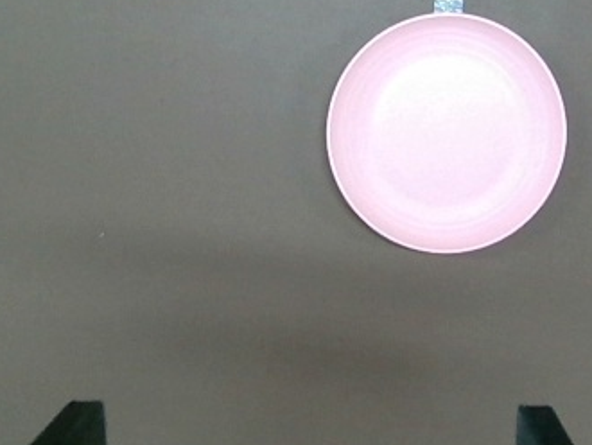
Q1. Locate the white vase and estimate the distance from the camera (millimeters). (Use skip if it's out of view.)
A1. skip

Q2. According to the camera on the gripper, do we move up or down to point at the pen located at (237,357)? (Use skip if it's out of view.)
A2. skip

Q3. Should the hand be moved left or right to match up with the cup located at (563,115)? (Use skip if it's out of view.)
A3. skip

Q4. Point to a pink plate, then give the depth in millimeters. (Use skip if it's out of view.)
A4. (447,135), 592 mm

